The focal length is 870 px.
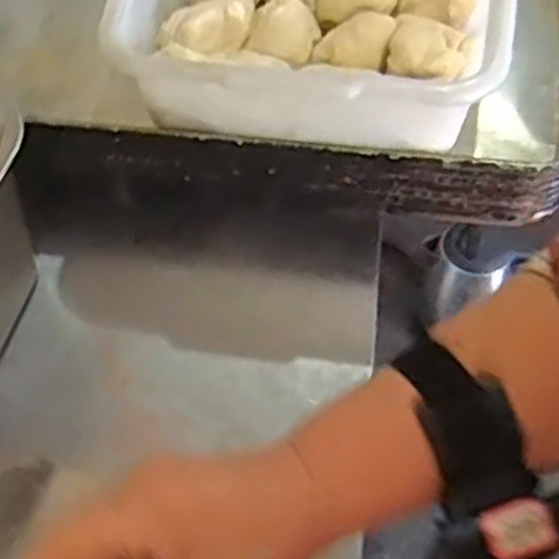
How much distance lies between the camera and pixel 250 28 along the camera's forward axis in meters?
0.650

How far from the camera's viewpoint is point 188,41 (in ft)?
2.121

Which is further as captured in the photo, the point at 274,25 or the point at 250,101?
the point at 274,25

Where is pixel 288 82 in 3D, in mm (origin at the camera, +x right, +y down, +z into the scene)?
(5, -122, 545)

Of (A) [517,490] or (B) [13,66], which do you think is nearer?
(A) [517,490]

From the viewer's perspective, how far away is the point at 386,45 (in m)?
0.638

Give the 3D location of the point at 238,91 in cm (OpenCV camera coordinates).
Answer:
(-2.6, -11.8, 55.4)

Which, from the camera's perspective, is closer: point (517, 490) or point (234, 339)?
point (517, 490)

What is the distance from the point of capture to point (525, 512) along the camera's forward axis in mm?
361

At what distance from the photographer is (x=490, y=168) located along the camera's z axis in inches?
23.68

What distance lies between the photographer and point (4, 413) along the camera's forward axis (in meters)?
0.610

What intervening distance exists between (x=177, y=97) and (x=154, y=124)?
55 millimetres

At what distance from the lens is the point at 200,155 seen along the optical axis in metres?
0.636

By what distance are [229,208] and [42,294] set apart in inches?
6.24

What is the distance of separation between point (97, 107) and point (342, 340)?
26.9 cm

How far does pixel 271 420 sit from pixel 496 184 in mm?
225

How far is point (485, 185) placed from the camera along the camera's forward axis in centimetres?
61.7

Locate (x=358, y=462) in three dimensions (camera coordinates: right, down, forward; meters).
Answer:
(0.032, 0.075, 0.359)

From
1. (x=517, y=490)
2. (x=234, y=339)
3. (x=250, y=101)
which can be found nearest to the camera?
(x=517, y=490)

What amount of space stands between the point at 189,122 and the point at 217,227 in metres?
0.110

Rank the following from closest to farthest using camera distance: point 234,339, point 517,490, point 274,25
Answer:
point 517,490 < point 274,25 < point 234,339

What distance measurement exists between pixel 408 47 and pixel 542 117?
12.0 centimetres

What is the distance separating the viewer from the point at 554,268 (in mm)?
364
